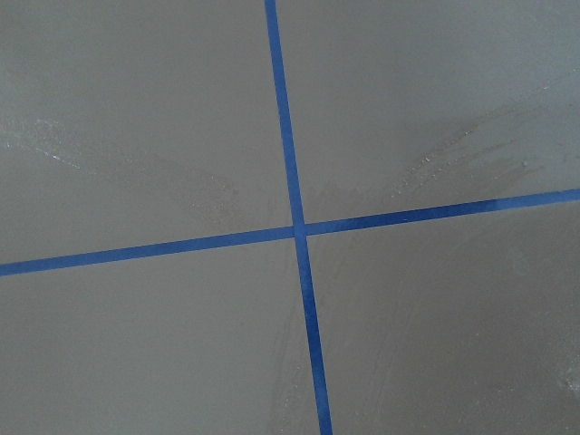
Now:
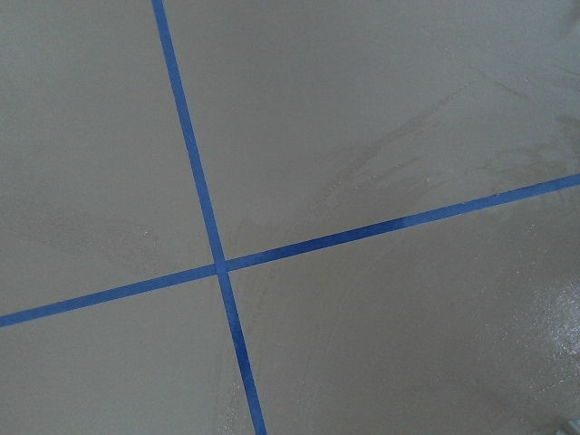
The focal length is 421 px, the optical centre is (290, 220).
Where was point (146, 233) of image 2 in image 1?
[225, 186]
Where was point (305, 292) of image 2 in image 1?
[386, 267]
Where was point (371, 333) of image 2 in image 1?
[453, 319]
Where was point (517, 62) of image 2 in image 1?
out of view
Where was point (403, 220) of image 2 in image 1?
[497, 202]
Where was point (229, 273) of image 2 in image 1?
[308, 237]
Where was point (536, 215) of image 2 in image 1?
out of view
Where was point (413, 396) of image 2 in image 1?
[494, 394]
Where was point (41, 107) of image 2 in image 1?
[134, 49]
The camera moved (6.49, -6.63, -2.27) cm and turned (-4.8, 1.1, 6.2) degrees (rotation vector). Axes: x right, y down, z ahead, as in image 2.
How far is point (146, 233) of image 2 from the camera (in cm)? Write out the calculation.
In image 1: (225, 186)
Lens distortion: small
Corrected for the turn = (225, 186) rotated by (4.8, -1.1, -6.2) degrees = (211, 158)
Shift in y = 158 - 233 = -75 px
Pixels from centre = 158 - 220 = -62 px
Depth = (focal length * move down - pixels from centre * move ahead) / shift = (421 * (-6.63) - (-62) * (-2.27)) / (-75) = (-2791.23 - 140.74) / (-75) = -2931.97 / (-75) = 39.1 cm
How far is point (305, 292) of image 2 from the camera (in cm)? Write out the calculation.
In image 1: (386, 267)
Lens distortion: small
Corrected for the turn = (386, 267) rotated by (4.8, -1.1, -6.2) degrees = (380, 221)
Shift in x = 380 - 305 = 75 px
Pixels from centre = 380 - 290 = 90 px
Depth = (focal length * move right - pixels from centre * move ahead) / shift = (421 * 6.49 - 90 * (-2.27)) / 75 = (2732.29 - (-204.3)) / 75 = 2936.59 / 75 = 39.2 cm
